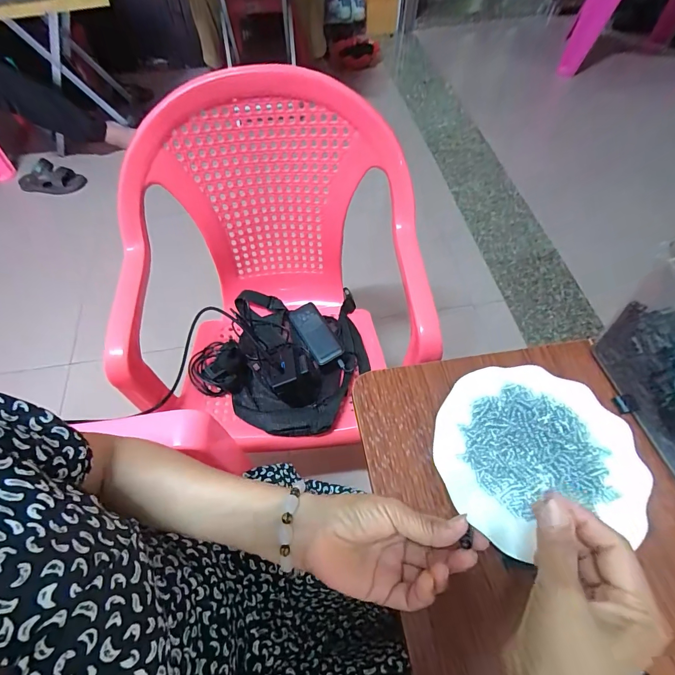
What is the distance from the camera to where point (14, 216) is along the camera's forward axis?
1.385 metres

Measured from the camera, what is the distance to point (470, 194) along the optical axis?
53.72 inches

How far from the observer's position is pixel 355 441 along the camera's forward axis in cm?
60.9

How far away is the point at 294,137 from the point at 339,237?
0.173 meters

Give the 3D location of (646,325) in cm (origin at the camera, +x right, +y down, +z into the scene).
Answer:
(30.3, -1.0, 38.3)

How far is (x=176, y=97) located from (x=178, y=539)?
1.804 ft

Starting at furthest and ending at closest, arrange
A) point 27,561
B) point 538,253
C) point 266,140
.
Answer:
point 538,253
point 266,140
point 27,561

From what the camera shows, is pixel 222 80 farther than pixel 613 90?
No

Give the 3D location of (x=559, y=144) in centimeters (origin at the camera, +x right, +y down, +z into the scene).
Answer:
(111.9, -97.5, 201.7)

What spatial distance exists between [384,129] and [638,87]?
6.059ft

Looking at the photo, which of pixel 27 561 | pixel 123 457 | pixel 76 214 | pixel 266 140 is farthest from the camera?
pixel 76 214

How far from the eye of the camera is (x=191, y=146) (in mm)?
546

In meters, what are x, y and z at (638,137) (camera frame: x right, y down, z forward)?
(1.394, -0.922, 1.865)

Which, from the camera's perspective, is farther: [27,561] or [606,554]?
[606,554]

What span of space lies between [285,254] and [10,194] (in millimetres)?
1337

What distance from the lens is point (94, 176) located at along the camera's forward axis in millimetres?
1329

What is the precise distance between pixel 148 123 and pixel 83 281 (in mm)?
1326

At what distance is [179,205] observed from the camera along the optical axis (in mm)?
581

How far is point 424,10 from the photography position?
2017 mm

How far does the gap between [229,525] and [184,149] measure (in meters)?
0.519

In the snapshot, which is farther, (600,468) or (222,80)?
(222,80)

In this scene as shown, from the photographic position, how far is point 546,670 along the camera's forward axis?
7.69 inches

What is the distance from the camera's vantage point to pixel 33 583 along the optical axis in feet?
0.563
